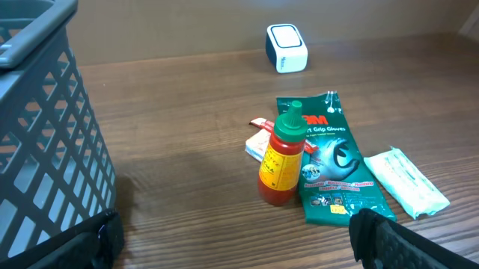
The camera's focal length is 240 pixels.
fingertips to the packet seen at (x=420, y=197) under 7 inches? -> nope
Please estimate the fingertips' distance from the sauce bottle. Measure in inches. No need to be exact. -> about 9 inches
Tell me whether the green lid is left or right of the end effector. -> right
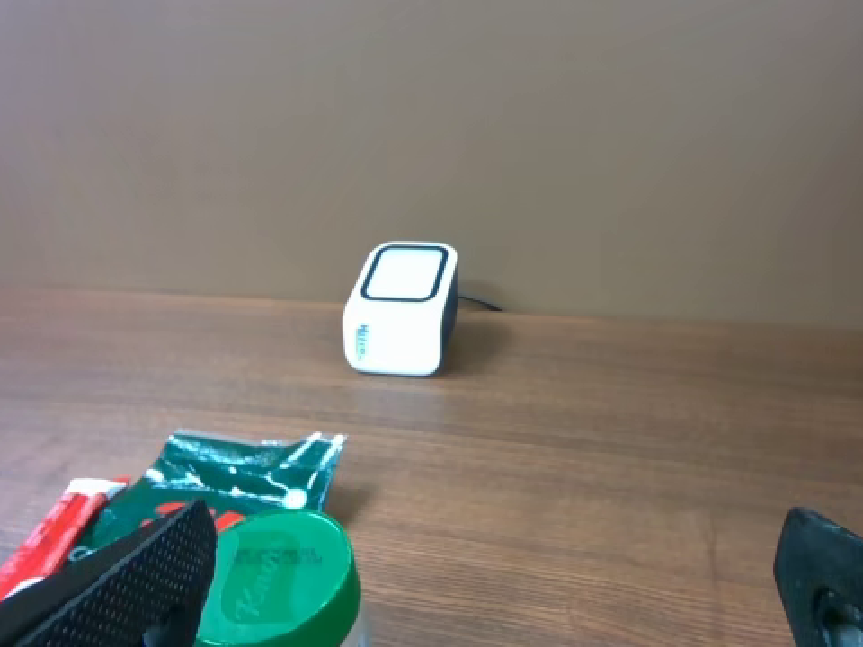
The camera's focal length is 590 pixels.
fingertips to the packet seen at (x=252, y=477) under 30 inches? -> yep
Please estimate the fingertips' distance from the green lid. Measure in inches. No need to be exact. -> about 6 inches
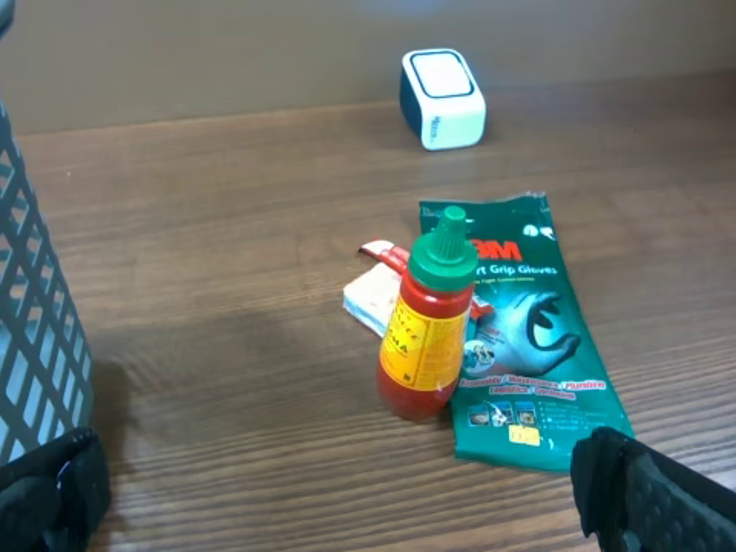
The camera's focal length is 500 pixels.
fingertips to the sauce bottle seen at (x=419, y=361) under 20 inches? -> yep
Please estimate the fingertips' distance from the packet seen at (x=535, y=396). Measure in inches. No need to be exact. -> about 13 inches
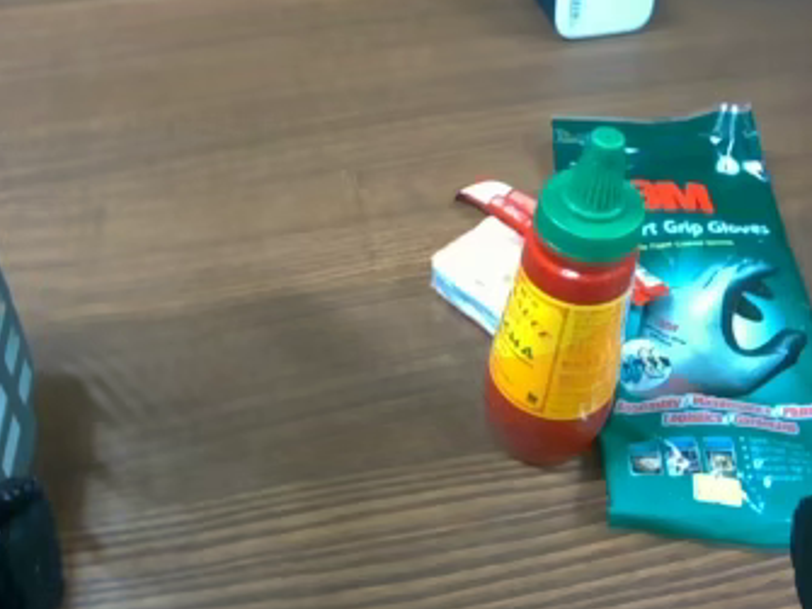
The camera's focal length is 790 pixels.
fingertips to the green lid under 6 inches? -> nope
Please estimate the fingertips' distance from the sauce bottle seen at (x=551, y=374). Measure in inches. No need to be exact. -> about 10 inches
